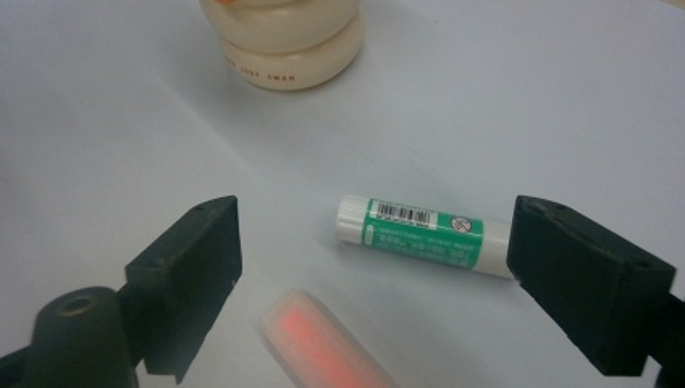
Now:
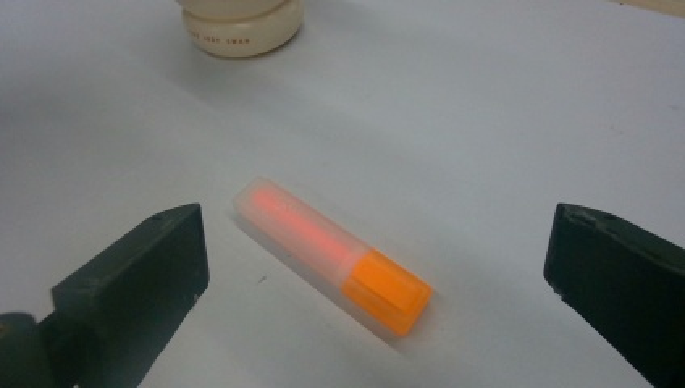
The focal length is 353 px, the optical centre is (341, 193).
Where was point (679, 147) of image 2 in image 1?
out of view
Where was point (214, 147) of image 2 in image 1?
[246, 221]
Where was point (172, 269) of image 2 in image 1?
on the gripper
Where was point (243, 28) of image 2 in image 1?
[288, 62]
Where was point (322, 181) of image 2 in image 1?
[368, 290]
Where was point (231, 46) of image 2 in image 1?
[274, 80]
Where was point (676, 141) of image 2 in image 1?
out of view
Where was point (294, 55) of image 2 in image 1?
[348, 91]
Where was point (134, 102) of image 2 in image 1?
[162, 141]
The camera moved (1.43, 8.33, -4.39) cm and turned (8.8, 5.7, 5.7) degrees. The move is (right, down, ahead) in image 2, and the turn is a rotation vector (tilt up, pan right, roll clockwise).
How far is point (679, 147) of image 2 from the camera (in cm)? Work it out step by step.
Same point in image 1: out of view, so can't triangulate
Depth by eye ≈ 21.8 cm
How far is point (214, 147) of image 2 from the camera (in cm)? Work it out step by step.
Same point in image 1: (246, 221)
Lens distortion: small
Without the rotation = (246, 221) rotated by (-8.8, -5.7, -5.7) degrees = (210, 290)
Shift in y = 290 − 147 = 143 px
Pixels from centre = 290 − 193 = 97 px
Depth = (focal length × move down − pixels from centre × move ahead) / shift = (353 × 8.33 − 97 × (-4.39)) / 143 = (2940.49 − (-425.83)) / 143 = 3366.32 / 143 = 23.5 cm
